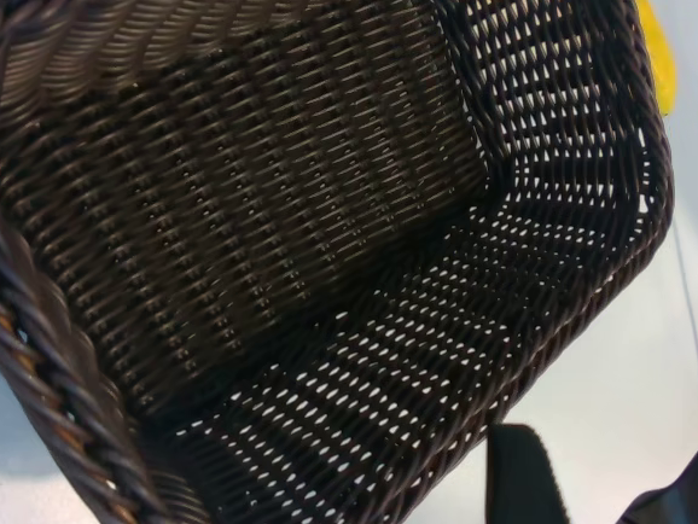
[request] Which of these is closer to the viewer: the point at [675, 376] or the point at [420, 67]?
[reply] the point at [420, 67]
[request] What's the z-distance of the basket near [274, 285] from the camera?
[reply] 24.2 centimetres
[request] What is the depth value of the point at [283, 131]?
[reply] 23.9 centimetres
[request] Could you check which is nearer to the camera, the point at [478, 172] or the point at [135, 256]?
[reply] the point at [135, 256]
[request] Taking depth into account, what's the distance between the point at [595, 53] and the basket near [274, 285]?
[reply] 15.7 centimetres
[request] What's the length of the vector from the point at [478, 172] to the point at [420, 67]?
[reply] 5.6 centimetres
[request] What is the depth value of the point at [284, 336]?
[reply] 24.7 centimetres
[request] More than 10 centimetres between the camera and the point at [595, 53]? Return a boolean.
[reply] true
